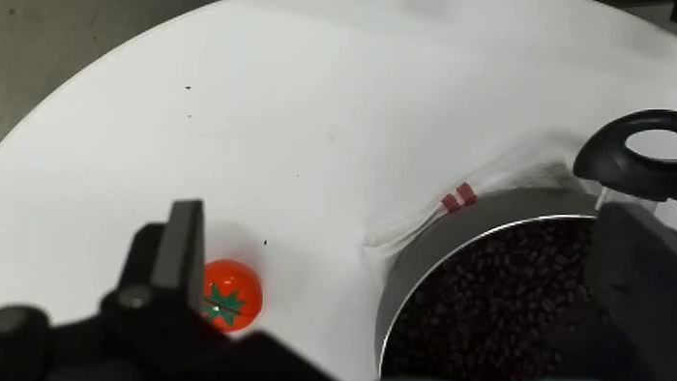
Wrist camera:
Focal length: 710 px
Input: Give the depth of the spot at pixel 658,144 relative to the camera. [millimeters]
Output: 565 millimeters
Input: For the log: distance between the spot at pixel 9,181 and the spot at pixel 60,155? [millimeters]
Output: 53 millimeters
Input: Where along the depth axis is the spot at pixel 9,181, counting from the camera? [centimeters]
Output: 58.5 centimeters
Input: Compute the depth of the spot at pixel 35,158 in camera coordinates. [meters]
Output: 0.579 meters
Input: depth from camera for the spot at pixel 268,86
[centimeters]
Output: 56.4 centimeters
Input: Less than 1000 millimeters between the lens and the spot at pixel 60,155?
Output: Yep
